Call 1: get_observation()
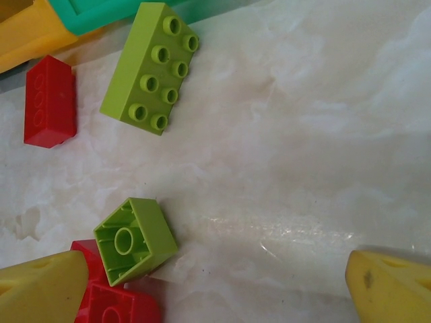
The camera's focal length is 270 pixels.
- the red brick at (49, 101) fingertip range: 0.176 metres.
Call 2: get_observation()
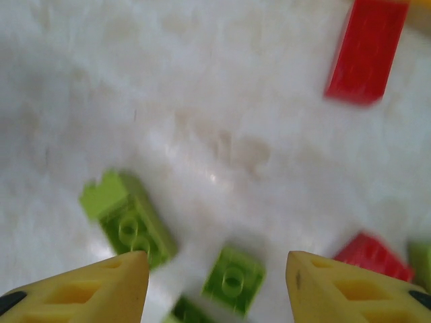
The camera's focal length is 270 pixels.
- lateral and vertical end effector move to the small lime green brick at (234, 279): 0.011 metres right / 0.063 metres down.
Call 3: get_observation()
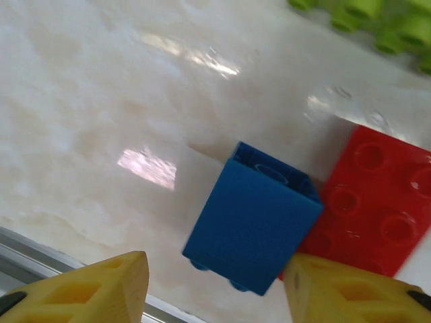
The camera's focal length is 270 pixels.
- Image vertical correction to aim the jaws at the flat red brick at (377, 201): Up.
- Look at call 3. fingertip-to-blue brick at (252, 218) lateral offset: 0.010 metres right.
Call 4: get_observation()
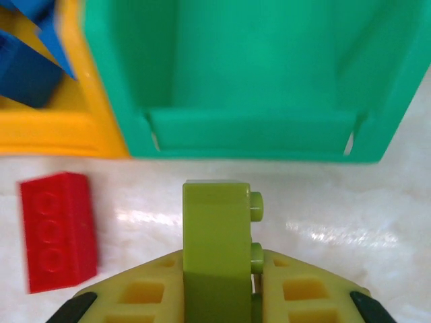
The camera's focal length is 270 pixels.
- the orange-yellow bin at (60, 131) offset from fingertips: 0.079 metres left / 0.029 metres up / 0.059 metres forward.
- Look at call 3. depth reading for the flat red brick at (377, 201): 0.086 metres.
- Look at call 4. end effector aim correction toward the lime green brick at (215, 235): 0.001 metres left / 0.019 metres up.
